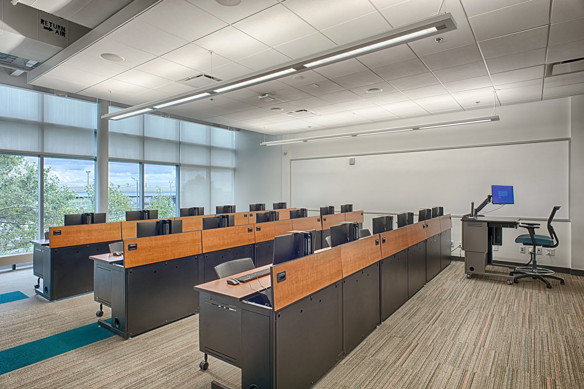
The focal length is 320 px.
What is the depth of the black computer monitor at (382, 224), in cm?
404.7
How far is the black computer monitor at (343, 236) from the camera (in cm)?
335.0
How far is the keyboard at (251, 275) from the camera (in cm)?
277.9
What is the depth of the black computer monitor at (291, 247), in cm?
270.3
